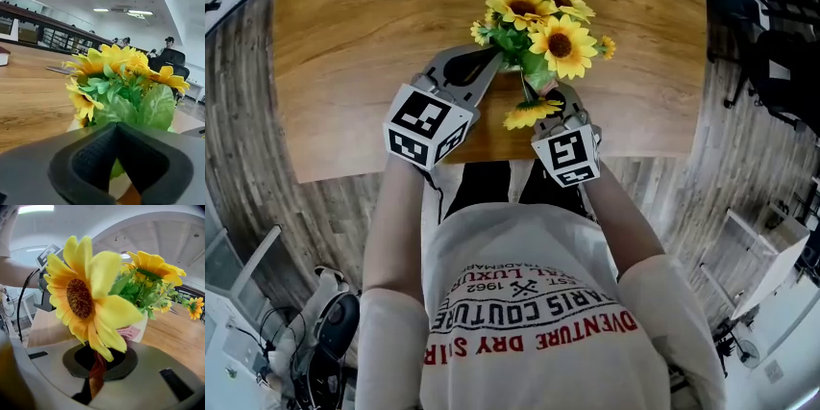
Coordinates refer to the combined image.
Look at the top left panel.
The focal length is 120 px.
between the surface at [82, 34] and the surface at [133, 116] which is further from camera
The surface at [82, 34].
how much farther is the surface at [95, 38] compared to the surface at [165, 98]
No need to be exact. Don't use digits.
Nine hundred nine millimetres.
Compute the norm of the vector from the surface at [165, 98] to the surface at [95, 38]. No need to be exact. Don't use digits.
One thousand one hundred four millimetres.
Along the viewing direction, how far away is the surface at [169, 143]? No need to be exact. Don't use digits.
Seventy-four millimetres.
Estimate depth: the surface at [124, 74]. No need to be exact. Don't use digits.
One hundred twenty-three millimetres.
